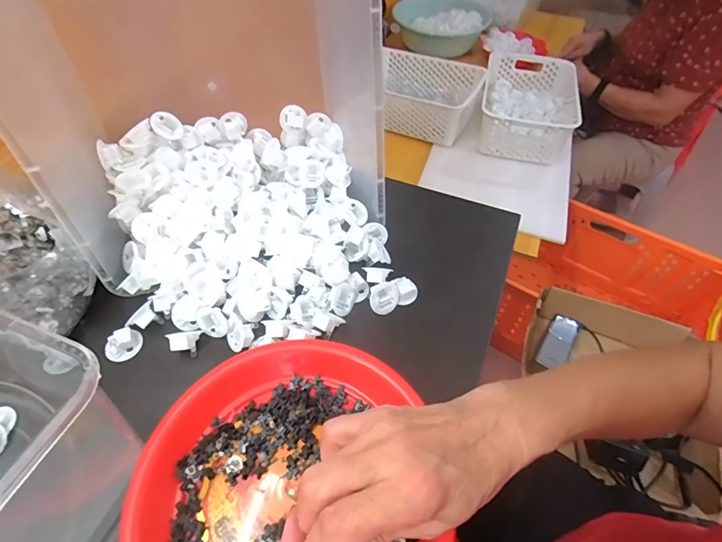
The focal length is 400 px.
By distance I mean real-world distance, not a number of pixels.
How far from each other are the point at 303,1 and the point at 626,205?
1.610 meters

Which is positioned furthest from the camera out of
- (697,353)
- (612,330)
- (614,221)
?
(614,221)

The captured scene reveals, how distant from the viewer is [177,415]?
0.336 metres

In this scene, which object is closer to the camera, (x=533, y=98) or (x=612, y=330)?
(x=612, y=330)

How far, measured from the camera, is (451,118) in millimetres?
913

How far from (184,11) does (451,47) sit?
999 millimetres

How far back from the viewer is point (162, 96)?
47.5 centimetres

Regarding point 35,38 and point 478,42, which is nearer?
point 35,38

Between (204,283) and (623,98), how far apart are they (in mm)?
1259

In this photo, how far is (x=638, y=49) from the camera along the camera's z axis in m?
1.080

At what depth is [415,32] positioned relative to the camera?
1.245 m

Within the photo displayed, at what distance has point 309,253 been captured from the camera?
0.415 meters

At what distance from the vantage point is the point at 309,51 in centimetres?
46.9

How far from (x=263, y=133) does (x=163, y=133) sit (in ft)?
0.368

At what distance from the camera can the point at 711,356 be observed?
1.003 feet

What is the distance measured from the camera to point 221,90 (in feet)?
1.626

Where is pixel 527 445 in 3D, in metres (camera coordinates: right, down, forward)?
(0.099, 0.104, 0.239)

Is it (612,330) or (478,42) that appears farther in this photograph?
(478,42)

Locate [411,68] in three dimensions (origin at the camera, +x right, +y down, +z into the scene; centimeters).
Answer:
(13.4, -54.1, 106.9)

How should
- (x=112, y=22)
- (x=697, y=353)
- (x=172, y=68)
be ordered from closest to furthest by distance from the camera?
(x=697, y=353) → (x=112, y=22) → (x=172, y=68)

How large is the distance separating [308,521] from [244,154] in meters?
0.392

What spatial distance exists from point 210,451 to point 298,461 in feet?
0.239

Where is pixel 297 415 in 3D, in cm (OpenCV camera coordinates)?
(-5.4, 12.2, 34.0)
